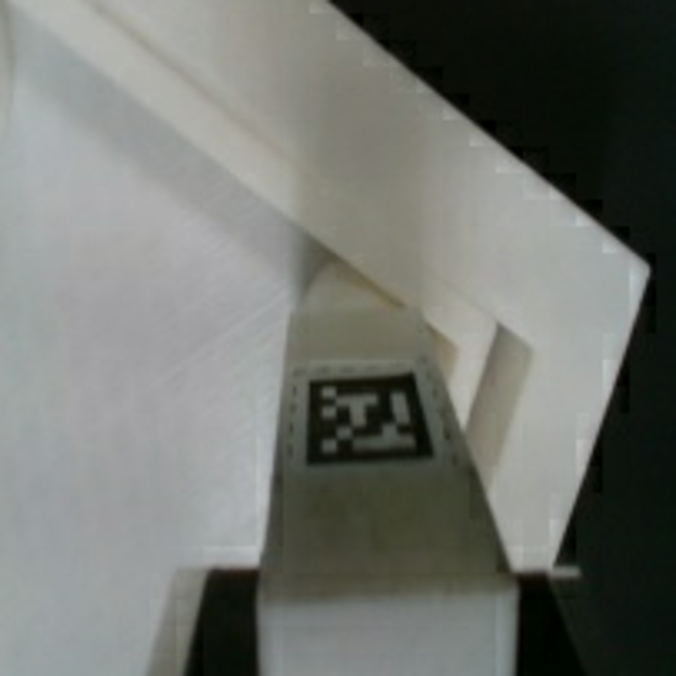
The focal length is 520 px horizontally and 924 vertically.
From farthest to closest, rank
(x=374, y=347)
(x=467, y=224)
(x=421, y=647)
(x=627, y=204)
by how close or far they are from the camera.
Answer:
(x=627, y=204) → (x=467, y=224) → (x=374, y=347) → (x=421, y=647)

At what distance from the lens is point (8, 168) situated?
5.61 inches

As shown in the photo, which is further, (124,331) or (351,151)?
(124,331)

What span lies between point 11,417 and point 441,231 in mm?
127

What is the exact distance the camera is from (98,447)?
0.157 metres

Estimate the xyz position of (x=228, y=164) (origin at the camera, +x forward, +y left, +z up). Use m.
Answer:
(0.117, 0.024, 0.022)

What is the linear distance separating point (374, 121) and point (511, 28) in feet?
0.156

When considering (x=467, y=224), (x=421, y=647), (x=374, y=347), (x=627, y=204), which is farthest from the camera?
(x=627, y=204)

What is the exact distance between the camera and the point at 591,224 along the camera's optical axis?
0.120 metres

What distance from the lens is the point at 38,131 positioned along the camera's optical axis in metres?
0.141

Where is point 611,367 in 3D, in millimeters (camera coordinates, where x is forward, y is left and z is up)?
(126, -65, -4)

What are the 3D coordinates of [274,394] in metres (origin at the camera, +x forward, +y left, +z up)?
(0.154, 0.019, -0.009)

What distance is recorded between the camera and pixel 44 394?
154mm

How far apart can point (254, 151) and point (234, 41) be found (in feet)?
0.044

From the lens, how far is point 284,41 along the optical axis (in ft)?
0.367

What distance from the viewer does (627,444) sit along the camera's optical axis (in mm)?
157

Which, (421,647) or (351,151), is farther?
(351,151)

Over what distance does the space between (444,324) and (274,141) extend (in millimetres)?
46

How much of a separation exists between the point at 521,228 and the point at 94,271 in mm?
113

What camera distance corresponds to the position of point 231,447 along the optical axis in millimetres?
157

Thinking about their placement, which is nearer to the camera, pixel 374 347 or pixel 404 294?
pixel 374 347

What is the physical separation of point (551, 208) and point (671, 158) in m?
0.050

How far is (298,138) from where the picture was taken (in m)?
0.115
